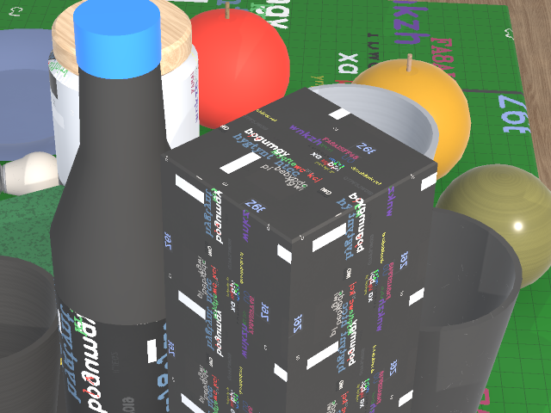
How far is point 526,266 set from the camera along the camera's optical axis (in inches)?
26.86

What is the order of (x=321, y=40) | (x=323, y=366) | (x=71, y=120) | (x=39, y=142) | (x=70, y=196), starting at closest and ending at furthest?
(x=323, y=366), (x=70, y=196), (x=71, y=120), (x=39, y=142), (x=321, y=40)

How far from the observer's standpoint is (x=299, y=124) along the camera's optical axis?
478mm

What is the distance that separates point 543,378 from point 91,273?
262 mm

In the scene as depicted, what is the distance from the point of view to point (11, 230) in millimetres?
686

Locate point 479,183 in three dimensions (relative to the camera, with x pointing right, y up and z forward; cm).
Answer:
(10.2, 1.1, 68.6)

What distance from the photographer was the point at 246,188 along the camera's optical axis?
1.466ft

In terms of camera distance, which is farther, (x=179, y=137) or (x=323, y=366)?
(x=179, y=137)

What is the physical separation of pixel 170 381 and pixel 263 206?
11.3cm

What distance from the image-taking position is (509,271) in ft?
1.938

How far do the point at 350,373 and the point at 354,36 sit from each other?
484mm

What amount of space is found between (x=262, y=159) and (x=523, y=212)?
0.252 metres

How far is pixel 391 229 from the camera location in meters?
0.461

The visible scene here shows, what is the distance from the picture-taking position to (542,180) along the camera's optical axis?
187.9 cm

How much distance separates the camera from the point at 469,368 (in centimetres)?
57.4

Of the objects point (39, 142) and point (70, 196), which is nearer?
point (70, 196)

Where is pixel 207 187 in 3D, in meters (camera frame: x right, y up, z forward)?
(-0.022, 0.006, 0.448)

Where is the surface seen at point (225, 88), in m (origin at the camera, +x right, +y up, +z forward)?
(-0.029, 0.069, 0.794)

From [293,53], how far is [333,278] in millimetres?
482

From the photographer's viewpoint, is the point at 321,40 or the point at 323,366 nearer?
the point at 323,366

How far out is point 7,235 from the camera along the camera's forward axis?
2.238 feet

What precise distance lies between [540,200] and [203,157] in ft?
0.895

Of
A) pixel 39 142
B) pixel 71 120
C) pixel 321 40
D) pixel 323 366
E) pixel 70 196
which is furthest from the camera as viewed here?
pixel 321 40
